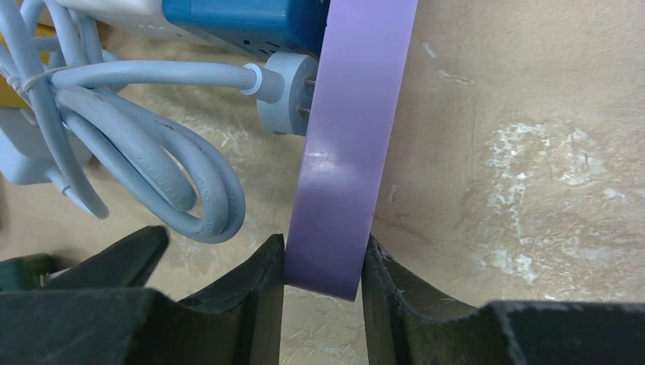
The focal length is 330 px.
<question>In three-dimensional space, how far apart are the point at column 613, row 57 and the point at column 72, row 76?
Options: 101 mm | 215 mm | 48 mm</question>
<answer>215 mm</answer>
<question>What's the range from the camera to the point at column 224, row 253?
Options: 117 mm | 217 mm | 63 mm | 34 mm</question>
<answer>217 mm</answer>
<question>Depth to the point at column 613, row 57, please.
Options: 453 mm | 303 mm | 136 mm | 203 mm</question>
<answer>136 mm</answer>
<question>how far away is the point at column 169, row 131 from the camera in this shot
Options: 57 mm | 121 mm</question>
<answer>121 mm</answer>
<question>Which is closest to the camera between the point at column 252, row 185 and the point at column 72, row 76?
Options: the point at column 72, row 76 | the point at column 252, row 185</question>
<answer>the point at column 72, row 76</answer>
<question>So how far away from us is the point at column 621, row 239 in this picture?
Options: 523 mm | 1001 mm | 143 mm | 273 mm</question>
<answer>143 mm</answer>
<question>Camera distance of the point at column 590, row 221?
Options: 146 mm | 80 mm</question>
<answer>146 mm</answer>
